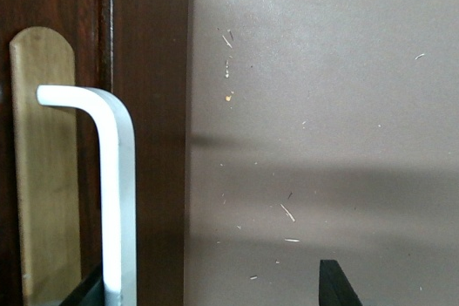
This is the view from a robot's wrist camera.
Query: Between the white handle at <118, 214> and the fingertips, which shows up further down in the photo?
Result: the fingertips
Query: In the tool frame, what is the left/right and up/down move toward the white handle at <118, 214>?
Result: 1.3 in left, 1.6 in up
